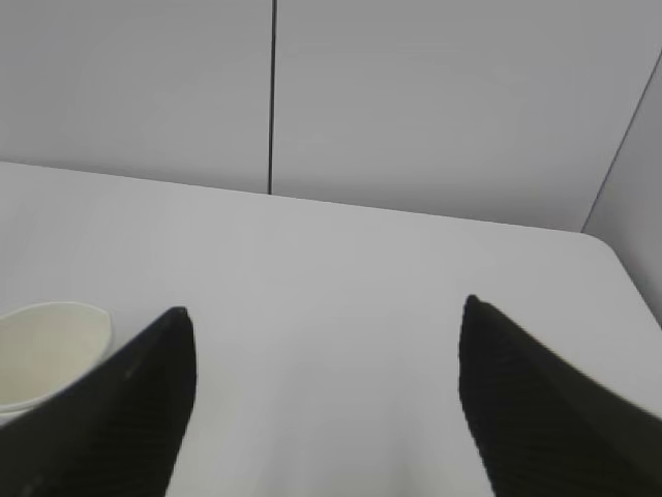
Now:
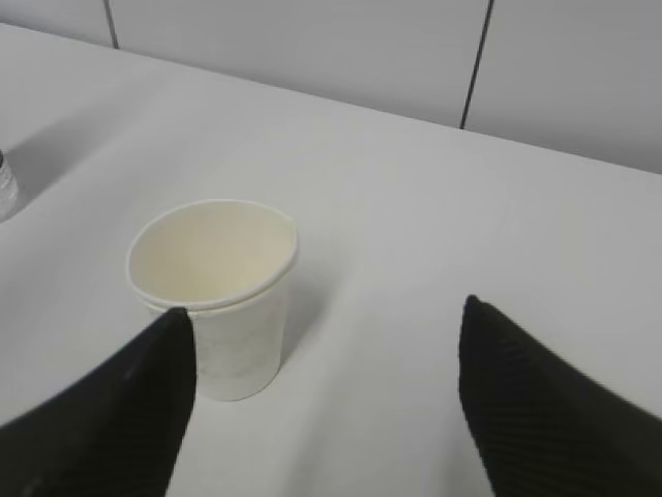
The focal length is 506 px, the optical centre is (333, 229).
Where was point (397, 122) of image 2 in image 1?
[213, 194]
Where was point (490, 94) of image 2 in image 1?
[289, 163]
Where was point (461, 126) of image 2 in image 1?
[269, 192]
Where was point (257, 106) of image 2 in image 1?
[74, 193]
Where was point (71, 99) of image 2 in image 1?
out of view
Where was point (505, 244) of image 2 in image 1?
[308, 292]
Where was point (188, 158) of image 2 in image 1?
[5, 256]
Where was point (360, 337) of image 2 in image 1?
hidden
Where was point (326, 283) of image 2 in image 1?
hidden
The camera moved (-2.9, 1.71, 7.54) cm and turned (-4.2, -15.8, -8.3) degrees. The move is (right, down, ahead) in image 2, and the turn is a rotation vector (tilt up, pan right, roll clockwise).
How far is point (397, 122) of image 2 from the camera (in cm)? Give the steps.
Match in image 1: (213, 194)
Lens distortion: small
Corrected for the turn = (213, 194) rotated by (4.2, 15.8, 8.3) degrees = (363, 151)
Parallax in x = 363 - 397 = -34 px
Pixels from centre = 363 - 333 = 30 px
Depth = (focal length × move right - pixels from centre × move ahead) / parallax = (506 × (-2.9) - 30 × 7.54) / (-34) = (-1467.4 - 226.2) / (-34) = -1693.6 / (-34) = 49.8 cm
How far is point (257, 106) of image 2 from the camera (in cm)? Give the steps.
Match in image 1: (74, 193)
Lens distortion: small
Corrected for the turn = (74, 193) rotated by (4.2, 15.8, 8.3) degrees = (239, 136)
Parallax in y = 136 - 106 = 30 px
Pixels from centre = 136 - 229 = -93 px
Depth = (focal length × move down - pixels from centre × move ahead) / parallax = (506 × 1.71 - (-93) × 7.54) / 30 = (865.26 - (-701.22)) / 30 = 1566.48 / 30 = 52.2 cm
